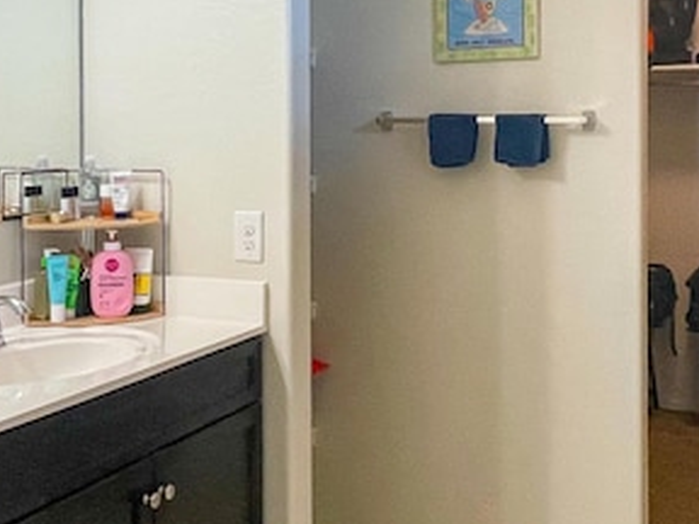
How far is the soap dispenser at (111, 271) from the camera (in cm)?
226.6
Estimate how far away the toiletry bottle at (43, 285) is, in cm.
226.8
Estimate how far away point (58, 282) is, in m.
2.247
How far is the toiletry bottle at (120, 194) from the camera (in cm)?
232.6
